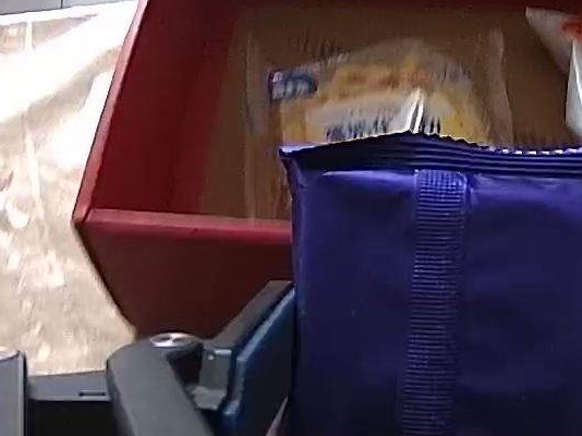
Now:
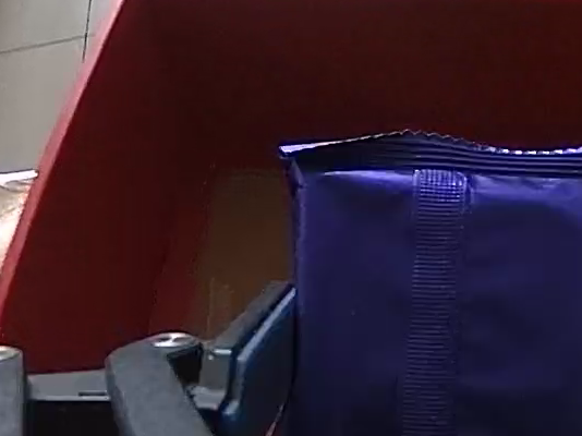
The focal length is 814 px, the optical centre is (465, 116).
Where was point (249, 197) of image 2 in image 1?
[262, 14]
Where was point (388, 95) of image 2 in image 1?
out of view
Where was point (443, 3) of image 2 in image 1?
out of view
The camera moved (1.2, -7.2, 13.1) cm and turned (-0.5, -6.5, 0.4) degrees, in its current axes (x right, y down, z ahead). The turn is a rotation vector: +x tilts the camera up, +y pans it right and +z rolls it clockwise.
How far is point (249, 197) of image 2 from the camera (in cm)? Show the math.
Match in image 1: (262, 14)
Lens distortion: too large to triangulate
Depth by eye ≈ 23.1 cm
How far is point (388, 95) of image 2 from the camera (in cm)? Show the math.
Match in image 1: out of view, so can't triangulate
Depth by eye ≈ 21.4 cm
